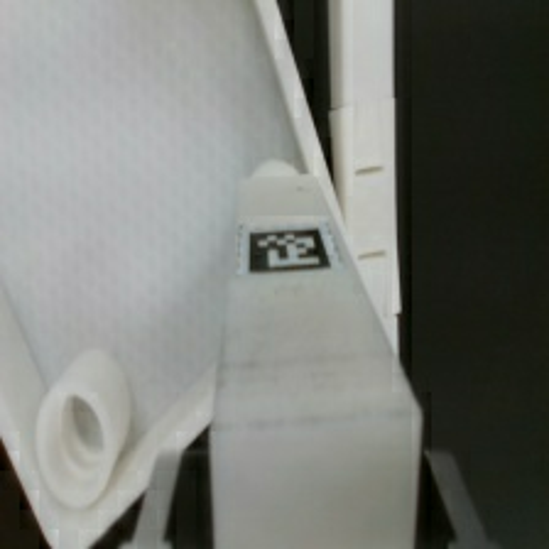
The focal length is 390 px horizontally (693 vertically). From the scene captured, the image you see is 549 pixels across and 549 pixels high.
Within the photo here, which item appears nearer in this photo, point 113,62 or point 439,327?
point 113,62

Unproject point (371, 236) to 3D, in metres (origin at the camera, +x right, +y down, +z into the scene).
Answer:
(0.039, -0.008, 0.161)

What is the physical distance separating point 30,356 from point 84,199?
52mm

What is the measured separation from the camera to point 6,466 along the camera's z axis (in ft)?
0.643

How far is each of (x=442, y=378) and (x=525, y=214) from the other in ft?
0.199

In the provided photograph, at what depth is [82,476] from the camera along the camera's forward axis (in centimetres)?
18.1

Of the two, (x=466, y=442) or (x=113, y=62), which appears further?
(x=466, y=442)

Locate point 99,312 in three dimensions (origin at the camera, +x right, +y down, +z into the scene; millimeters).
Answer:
(-87, 12, 189)

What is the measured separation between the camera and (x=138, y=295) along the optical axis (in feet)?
0.617

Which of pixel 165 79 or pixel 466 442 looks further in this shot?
pixel 466 442

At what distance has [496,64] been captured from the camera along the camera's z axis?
0.183 metres

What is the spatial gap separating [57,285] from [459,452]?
208 millimetres

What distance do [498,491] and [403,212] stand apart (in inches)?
4.02

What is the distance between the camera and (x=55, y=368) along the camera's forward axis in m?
0.191

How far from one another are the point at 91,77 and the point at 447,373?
0.190 meters

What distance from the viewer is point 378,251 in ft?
0.532

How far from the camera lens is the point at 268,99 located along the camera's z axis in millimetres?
179

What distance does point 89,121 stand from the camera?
17.8 centimetres

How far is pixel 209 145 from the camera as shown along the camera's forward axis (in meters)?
0.181

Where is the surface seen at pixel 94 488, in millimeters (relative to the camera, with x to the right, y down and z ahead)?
(-84, 56, 178)

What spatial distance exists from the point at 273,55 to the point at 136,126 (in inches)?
2.62
